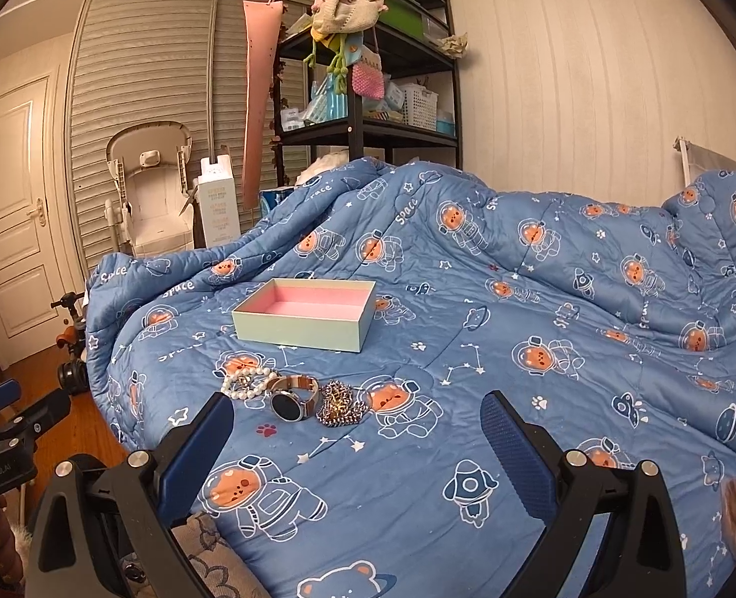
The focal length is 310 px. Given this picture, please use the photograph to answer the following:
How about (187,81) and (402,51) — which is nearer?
(402,51)

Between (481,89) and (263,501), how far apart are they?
175.5 centimetres

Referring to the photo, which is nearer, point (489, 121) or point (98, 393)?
point (98, 393)

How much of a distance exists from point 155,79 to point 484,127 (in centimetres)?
182.4

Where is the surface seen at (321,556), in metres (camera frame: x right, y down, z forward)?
(-0.031, 0.186, 0.161)

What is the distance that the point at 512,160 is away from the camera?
1290 mm

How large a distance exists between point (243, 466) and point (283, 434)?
55 mm

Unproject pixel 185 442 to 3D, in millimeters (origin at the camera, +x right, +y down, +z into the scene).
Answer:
(-52, 41, 70)

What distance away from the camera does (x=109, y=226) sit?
1072 mm

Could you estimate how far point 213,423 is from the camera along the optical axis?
8.7 cm

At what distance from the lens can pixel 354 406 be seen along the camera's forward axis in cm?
32.9

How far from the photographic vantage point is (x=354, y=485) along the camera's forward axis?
0.227 metres

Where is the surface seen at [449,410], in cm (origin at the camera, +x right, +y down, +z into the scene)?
(9.1, 12.3, 31.7)

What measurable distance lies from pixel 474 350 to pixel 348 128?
0.847 m

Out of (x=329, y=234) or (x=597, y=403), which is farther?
(x=329, y=234)

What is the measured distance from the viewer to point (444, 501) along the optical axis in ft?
0.677

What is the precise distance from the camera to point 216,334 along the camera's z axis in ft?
1.517

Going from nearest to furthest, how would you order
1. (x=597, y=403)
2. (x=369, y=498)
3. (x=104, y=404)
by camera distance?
(x=369, y=498)
(x=597, y=403)
(x=104, y=404)

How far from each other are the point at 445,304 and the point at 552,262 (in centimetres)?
25.8

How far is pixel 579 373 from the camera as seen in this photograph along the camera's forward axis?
0.340 m

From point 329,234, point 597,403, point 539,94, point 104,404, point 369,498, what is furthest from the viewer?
point 539,94

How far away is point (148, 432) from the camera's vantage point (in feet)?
0.930

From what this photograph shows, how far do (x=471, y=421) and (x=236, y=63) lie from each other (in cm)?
218.1
